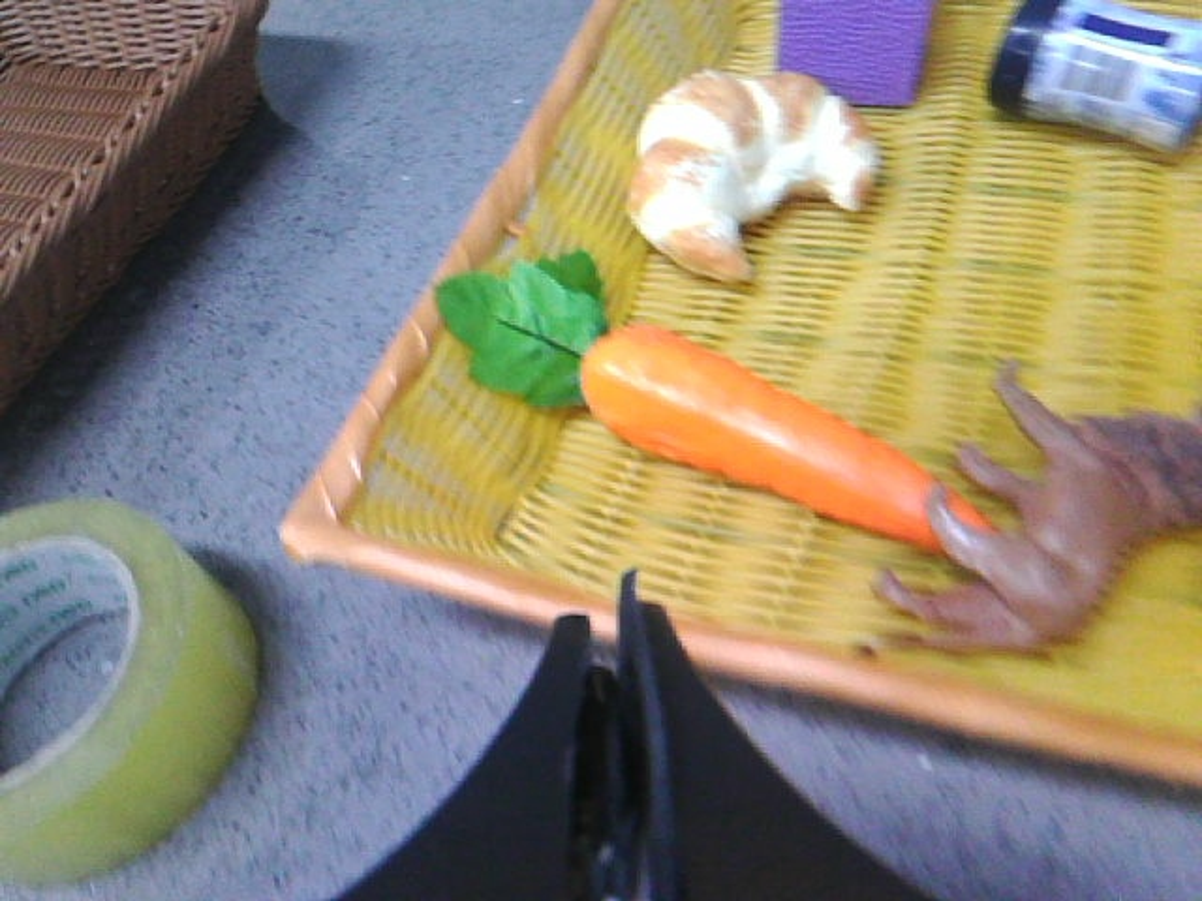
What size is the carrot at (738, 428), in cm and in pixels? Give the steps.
True size ≈ 11.7 cm
Edge pixels: (582, 356), (926, 515)
Size in pixels = sqrt((926 - 582)^2 + (515 - 356)^2) = 379 px
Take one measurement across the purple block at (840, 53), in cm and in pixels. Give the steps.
True size ≈ 5.9 cm
Edge pixels: (780, 53), (924, 53)
Size in pixels = 924 - 780 = 144 px
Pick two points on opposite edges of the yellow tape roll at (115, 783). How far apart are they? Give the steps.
True size ≈ 10.4 cm
Edge pixels: (128, 509), (128, 858)
Size in pixels = 858 - 509 = 349 px
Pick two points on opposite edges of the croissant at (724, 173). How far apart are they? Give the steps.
True size ≈ 9.5 cm
Edge pixels: (639, 228), (842, 99)
Size in pixels = sqrt((842 - 639)^2 + (228 - 99)^2) = 241 px
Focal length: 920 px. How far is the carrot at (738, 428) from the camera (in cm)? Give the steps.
Distance from the camera = focal length * true size / size in pixels = 920 * 11.7 / 379 = 28.4 cm
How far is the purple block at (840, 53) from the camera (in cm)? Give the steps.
Distance from the camera = focal length * true size / size in pixels = 920 * 5.9 / 144 = 37.7 cm
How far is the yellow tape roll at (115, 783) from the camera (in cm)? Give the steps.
Distance from the camera = focal length * true size / size in pixels = 920 * 10.4 / 349 = 27.4 cm
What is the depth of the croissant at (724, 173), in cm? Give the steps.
Distance from the camera = focal length * true size / size in pixels = 920 * 9.5 / 241 = 36.3 cm
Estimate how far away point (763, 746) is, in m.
0.27
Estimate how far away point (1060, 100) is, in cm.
36.4
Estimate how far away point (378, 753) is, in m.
0.29
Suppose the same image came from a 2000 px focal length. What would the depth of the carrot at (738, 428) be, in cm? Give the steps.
Distance from the camera = focal length * true size / size in pixels = 2000 * 11.7 / 379 = 61.7 cm
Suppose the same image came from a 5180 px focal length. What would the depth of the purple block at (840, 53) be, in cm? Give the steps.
Distance from the camera = focal length * true size / size in pixels = 5180 * 5.9 / 144 = 212.2 cm
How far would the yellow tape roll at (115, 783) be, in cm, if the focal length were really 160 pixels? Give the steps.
Distance from the camera = focal length * true size / size in pixels = 160 * 10.4 / 349 = 4.8 cm
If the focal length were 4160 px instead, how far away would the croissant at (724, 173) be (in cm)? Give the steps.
Distance from the camera = focal length * true size / size in pixels = 4160 * 9.5 / 241 = 164.0 cm
